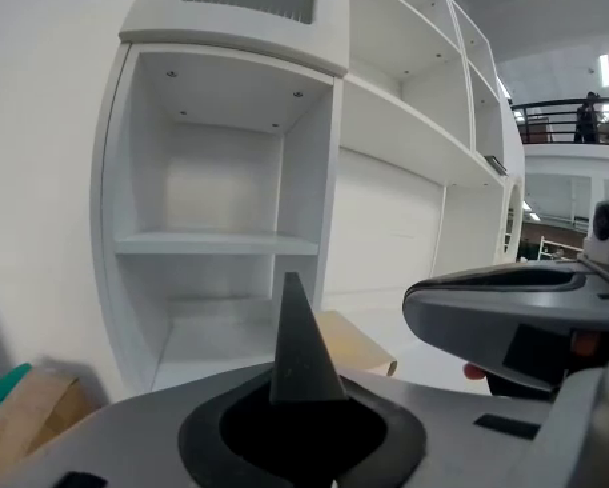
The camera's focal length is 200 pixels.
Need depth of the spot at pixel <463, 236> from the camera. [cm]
Around 67.5 centimetres.
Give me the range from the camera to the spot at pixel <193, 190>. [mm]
Maybe 411 millimetres.
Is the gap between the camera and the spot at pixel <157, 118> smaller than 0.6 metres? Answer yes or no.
yes
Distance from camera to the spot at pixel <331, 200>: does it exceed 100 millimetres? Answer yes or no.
yes
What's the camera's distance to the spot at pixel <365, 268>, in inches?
Roughly 25.3 inches.
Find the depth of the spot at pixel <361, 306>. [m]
Its depth is about 0.643 metres.
